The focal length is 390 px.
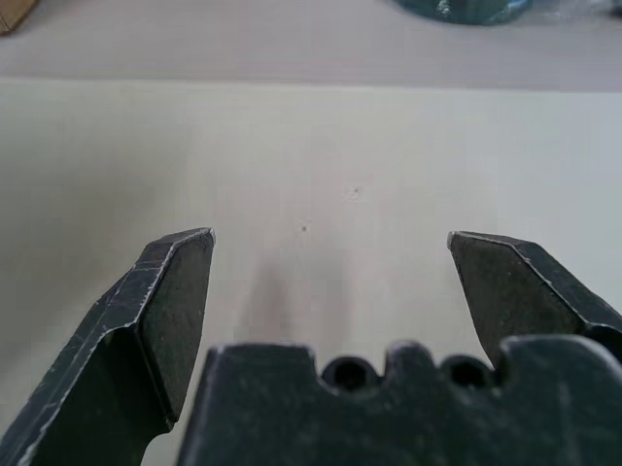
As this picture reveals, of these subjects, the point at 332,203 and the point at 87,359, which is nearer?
the point at 87,359

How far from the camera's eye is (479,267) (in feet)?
0.292

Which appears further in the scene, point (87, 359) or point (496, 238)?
point (496, 238)

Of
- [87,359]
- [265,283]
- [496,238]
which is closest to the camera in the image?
[87,359]

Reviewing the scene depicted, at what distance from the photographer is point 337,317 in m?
0.136

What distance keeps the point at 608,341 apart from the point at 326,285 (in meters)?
0.095

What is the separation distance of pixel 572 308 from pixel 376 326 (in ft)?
0.253

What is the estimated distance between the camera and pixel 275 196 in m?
0.172

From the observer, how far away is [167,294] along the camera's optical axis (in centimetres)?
6.8

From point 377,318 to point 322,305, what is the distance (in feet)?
0.066

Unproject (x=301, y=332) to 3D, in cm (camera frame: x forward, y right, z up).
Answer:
(13.2, -0.1, -3.4)

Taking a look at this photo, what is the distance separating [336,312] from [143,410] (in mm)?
83

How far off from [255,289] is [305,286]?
19mm

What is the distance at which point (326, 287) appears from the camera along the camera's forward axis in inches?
5.66

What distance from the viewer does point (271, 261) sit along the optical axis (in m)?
0.150

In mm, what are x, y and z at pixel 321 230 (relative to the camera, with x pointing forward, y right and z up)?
(161, 6, 1)

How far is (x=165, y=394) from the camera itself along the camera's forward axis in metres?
0.066

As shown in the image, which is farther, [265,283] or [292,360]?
[265,283]

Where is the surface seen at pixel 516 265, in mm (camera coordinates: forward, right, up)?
(74, 41, -6)

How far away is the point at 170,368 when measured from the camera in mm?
68

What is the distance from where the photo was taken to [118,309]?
61 mm

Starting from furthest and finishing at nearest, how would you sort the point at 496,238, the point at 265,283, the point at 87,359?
the point at 265,283, the point at 496,238, the point at 87,359
